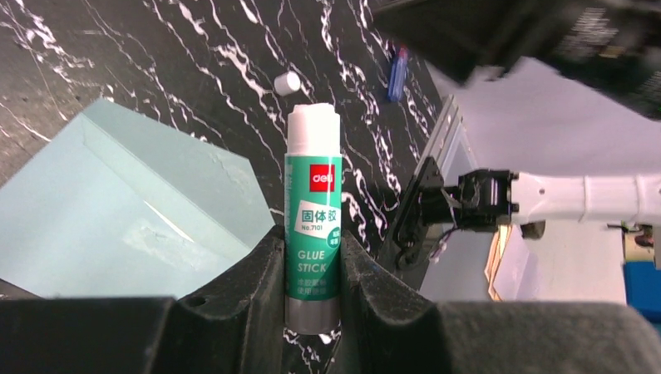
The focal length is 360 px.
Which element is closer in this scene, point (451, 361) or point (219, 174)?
point (451, 361)

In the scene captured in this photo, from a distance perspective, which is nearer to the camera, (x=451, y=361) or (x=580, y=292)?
(x=451, y=361)

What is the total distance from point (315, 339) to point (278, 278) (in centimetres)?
32.3

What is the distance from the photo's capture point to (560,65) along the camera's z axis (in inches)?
9.45

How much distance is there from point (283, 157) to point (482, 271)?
0.635 m

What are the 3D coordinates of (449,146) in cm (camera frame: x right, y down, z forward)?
(24.2, -8.2, 74.3)

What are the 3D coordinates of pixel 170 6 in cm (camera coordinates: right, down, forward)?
(-13.7, -15.5, 30.3)

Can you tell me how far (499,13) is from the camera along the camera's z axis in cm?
21.4

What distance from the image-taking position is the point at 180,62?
305 mm

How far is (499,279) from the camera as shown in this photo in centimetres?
88.1

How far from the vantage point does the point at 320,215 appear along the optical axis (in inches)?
4.64

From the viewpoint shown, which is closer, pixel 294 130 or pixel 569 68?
pixel 294 130

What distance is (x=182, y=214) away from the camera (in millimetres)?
291

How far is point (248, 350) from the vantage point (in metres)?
0.066

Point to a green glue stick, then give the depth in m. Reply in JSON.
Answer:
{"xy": [311, 188], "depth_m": 0.116}

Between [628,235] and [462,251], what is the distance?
2.538m

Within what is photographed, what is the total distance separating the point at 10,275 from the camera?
0.205 meters

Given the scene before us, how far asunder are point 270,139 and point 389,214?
9.60 inches
